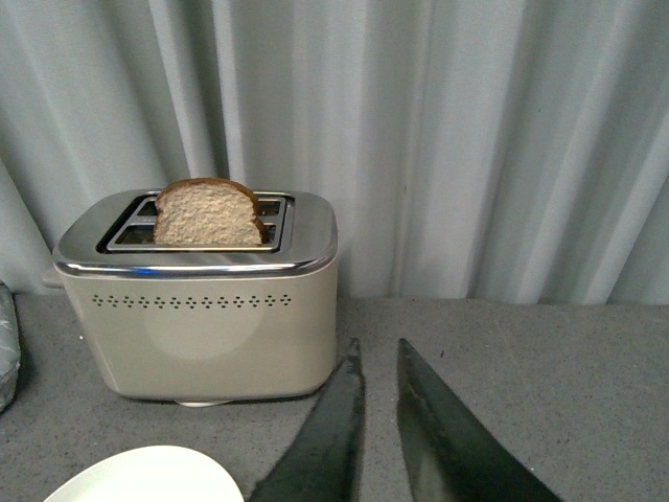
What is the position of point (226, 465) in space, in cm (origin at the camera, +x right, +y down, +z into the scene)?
(-10.1, 19.5, 38.4)

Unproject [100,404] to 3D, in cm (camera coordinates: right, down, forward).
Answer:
(-25.0, 15.8, 44.1)

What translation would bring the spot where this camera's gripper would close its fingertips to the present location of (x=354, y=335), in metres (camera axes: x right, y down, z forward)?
(0.017, 0.080, 0.439)

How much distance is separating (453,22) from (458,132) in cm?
11.7

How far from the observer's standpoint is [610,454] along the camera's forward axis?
15.66 inches

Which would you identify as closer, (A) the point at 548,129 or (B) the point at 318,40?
(B) the point at 318,40

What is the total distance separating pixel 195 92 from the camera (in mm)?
474

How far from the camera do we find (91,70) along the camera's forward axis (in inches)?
17.02

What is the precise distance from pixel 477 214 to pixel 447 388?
483mm

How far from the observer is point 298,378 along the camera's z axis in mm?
419

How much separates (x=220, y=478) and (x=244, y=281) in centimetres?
17.3

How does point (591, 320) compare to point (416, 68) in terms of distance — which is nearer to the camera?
point (416, 68)

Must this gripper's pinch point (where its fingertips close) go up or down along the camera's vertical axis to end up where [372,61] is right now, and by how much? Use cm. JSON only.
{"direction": "up", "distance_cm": 23.3}

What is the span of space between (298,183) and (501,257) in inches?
12.38

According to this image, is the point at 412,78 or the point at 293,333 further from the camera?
the point at 412,78

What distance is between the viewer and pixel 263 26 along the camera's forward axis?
1.528 feet

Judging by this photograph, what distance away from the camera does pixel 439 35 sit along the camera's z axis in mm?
464

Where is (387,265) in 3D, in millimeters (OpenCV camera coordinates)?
(78, 13, 624)

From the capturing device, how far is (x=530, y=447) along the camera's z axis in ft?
1.325

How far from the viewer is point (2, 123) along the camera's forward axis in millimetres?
496

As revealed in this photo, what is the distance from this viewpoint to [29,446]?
0.399m

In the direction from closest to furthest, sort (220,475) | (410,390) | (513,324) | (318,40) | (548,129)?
(410,390) < (220,475) < (318,40) < (548,129) < (513,324)

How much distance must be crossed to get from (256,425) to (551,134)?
47.5 cm

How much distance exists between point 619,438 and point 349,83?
0.465 metres

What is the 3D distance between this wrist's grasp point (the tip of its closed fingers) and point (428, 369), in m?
0.018

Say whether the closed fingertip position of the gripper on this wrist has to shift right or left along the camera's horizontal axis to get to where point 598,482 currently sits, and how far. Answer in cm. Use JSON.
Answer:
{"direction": "right", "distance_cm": 23.1}

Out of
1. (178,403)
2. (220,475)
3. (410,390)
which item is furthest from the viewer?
(178,403)
